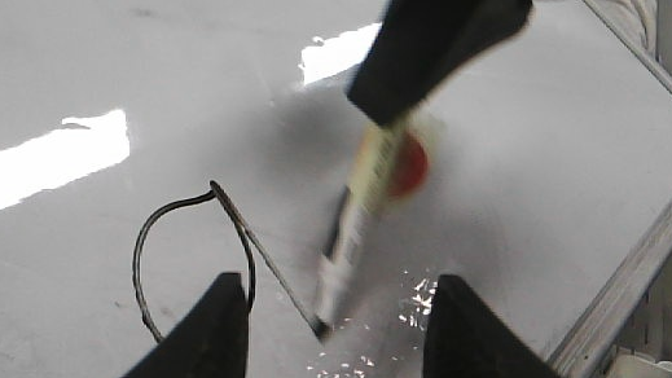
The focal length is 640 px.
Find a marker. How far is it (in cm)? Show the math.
Location: (367, 189)
Endpoints: (315, 333), (389, 125)
Apparent size = √((389 - 315)² + (333 - 125)²) = 221 px
True size ≈ 8.8 cm
Distance = focal length × true size / apparent size = 640 × 8.8 / 221 = 25.5 cm
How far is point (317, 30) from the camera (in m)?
0.354
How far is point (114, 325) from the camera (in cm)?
21.7
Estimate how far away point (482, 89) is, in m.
0.408
